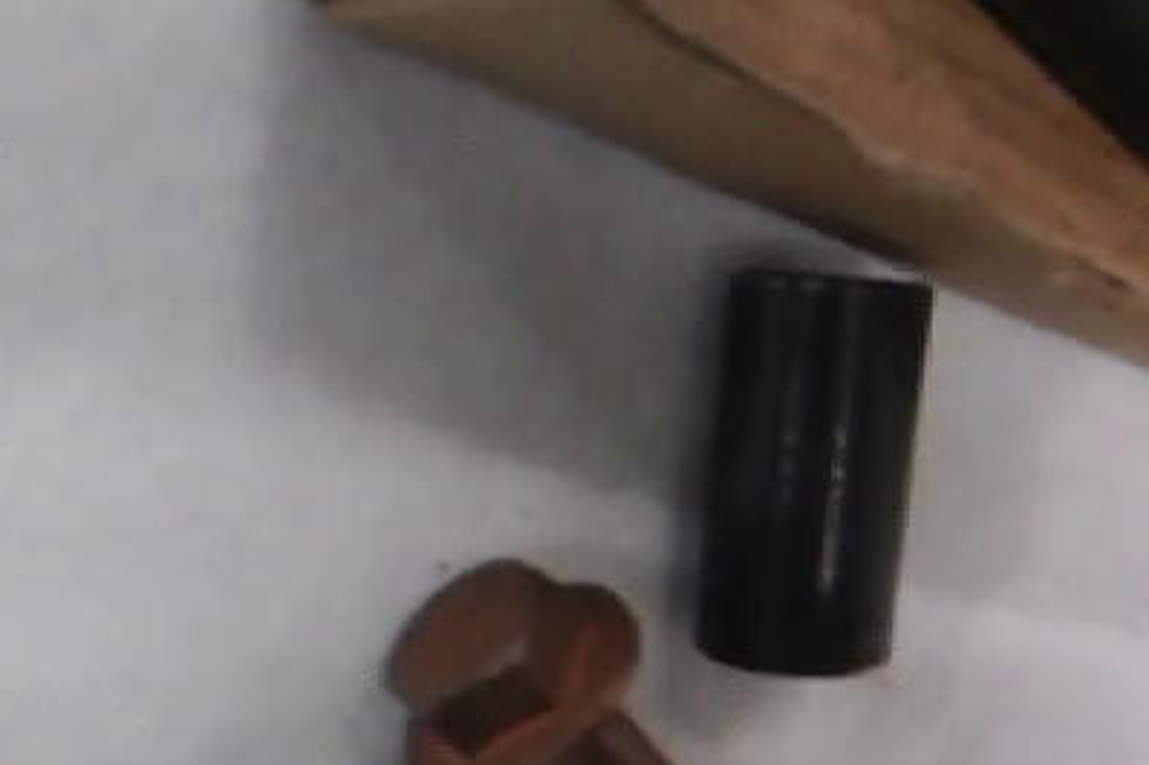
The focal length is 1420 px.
Pushing it toward the image centre, which direction does the cardboard box at [783, 108] go: left or right?
Answer: Left.
If you push the cardboard box at [783, 108] toward the centre of the photo, on which side of it are you, left or right?
Answer: Right.
